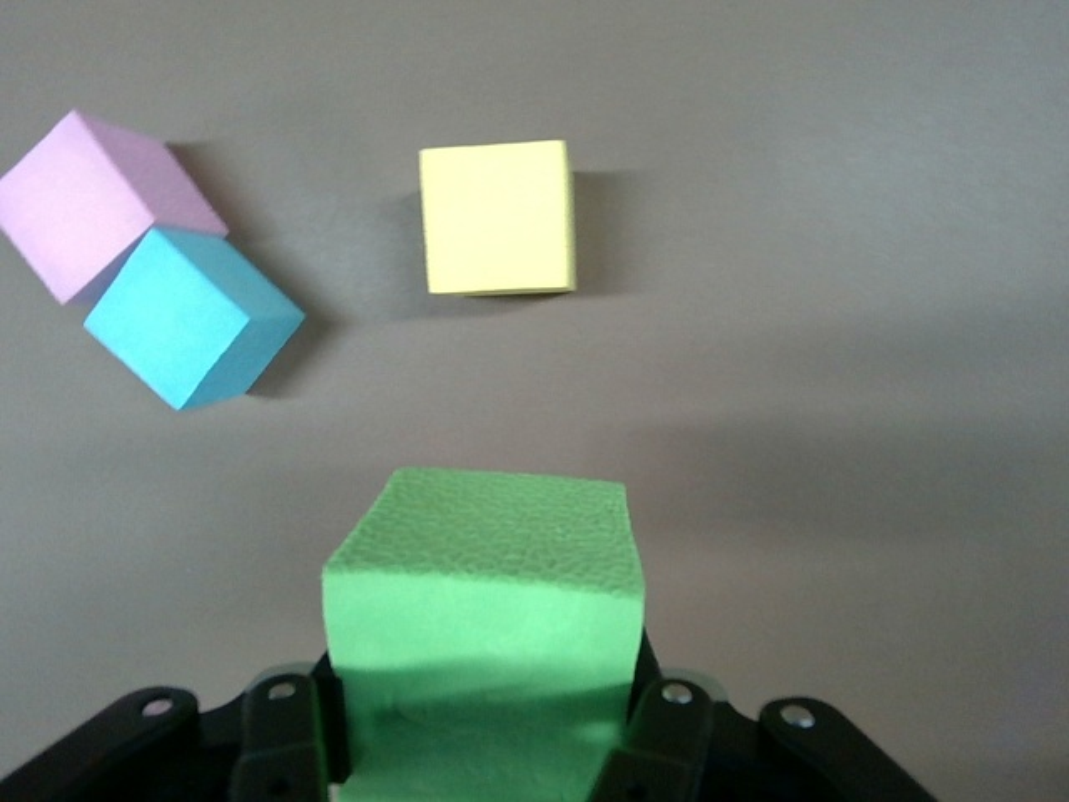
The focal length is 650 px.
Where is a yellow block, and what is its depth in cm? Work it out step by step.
Pixel: (495, 216)
Endpoints: (493, 143), (503, 295)
Size in the image = √((503 − 493)² + (295 − 143)²) = 152 px
Actual size ≈ 6.2 cm
Distance from the camera = focal length × actual size / size in the image = 650 × 6.2 / 152 = 26.5 cm
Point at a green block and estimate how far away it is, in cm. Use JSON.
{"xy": [485, 609], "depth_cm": 11.8}
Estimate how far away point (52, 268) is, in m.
0.296
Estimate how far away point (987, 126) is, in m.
0.304
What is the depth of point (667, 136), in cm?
31.8
